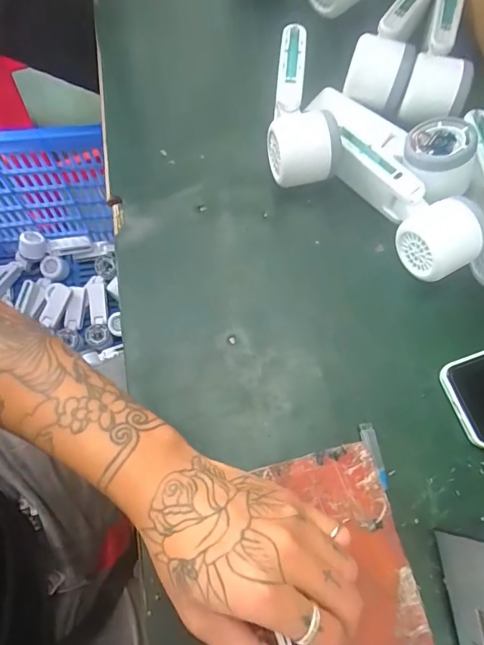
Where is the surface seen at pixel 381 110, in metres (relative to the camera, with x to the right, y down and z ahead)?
(0.137, -0.207, 0.462)

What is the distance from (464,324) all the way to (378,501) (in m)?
0.180

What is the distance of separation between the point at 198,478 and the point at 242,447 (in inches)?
4.01

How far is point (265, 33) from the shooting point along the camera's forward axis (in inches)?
21.94

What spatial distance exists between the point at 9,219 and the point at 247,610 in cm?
107.9

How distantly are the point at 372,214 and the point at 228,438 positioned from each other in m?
0.245

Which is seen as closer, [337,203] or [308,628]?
[308,628]

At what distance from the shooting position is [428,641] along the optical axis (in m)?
0.291

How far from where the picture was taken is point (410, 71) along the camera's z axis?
1.424 feet

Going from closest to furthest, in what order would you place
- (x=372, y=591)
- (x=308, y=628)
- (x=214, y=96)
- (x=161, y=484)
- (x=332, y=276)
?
(x=308, y=628)
(x=161, y=484)
(x=372, y=591)
(x=332, y=276)
(x=214, y=96)

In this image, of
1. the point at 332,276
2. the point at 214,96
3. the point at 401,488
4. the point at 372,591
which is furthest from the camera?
the point at 214,96

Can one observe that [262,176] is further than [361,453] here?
Yes

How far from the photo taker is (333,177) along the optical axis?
43.5cm

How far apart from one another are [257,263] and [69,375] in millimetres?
197

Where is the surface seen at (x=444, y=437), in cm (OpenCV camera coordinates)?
(16.6, 9.5, 37.4)

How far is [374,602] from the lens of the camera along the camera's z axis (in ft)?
0.971

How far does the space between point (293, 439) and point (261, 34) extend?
0.474 metres

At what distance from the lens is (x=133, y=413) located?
29.2cm

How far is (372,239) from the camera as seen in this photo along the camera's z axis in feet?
1.413

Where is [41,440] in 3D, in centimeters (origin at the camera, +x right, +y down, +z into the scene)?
(-12.8, 7.5, 28.5)

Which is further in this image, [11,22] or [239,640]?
[11,22]

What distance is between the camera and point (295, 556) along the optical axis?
23.9 cm

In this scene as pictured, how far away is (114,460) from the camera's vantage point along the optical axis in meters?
0.269
